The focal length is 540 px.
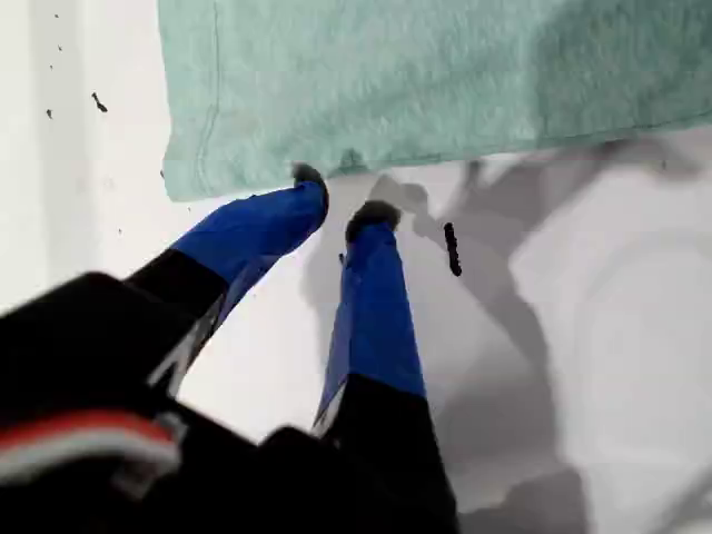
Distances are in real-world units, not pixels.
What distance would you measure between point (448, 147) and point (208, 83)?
8.7 cm

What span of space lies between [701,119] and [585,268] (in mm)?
46

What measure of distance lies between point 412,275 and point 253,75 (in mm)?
85

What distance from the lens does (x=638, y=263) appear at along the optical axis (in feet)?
0.481

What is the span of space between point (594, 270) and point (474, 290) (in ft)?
0.114

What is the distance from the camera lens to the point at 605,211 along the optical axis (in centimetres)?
14.7

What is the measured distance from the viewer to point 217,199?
198 mm

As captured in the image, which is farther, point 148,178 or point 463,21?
point 148,178

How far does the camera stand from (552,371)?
0.165m

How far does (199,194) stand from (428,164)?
8.6 centimetres

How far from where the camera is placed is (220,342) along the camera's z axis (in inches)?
8.78

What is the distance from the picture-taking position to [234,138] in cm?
18.8

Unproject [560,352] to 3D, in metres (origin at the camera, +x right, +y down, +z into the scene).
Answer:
(0.061, 0.025, 0.162)

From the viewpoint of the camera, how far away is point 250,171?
18.8 cm

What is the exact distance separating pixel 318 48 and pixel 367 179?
0.140ft

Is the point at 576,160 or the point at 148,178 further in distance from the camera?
the point at 148,178

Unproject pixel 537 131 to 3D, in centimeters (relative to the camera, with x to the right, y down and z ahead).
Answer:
(5.0, -3.7, 14.8)

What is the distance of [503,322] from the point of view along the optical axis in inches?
6.63

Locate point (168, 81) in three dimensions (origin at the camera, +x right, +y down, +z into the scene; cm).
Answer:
(-6.6, -6.6, 19.6)

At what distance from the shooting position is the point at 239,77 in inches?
7.22

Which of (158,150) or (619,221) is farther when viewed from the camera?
(158,150)
